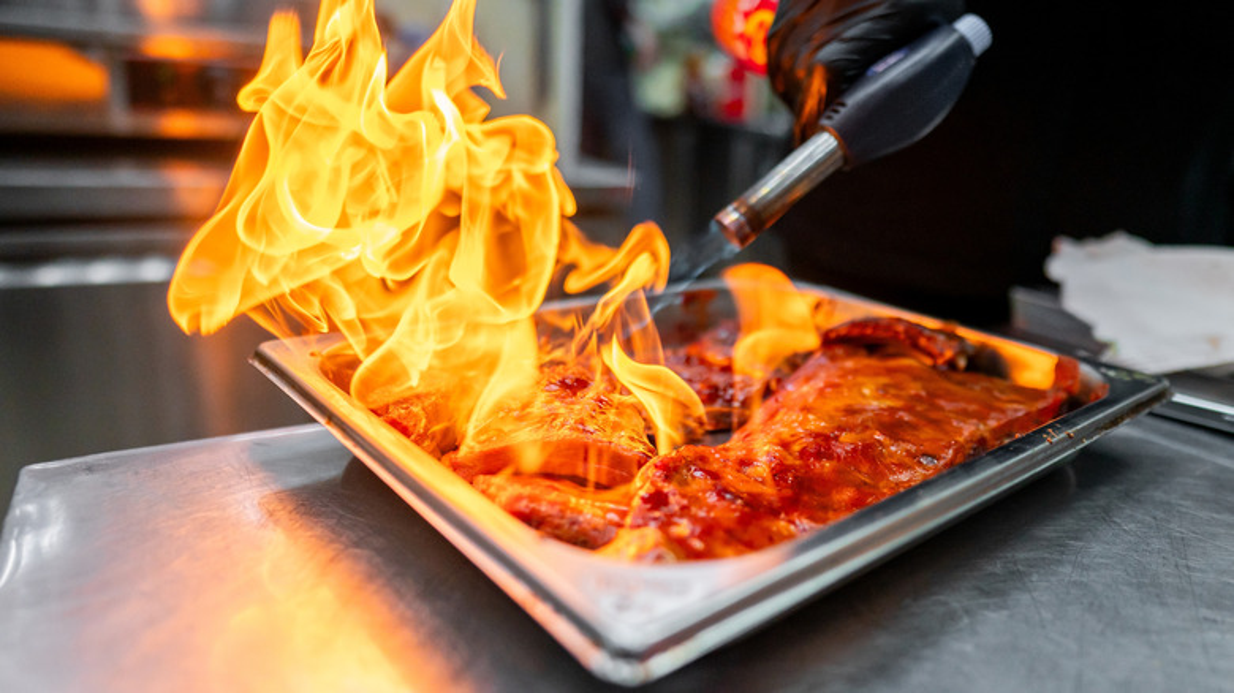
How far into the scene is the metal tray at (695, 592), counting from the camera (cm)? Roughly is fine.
Estimated at 31cm.

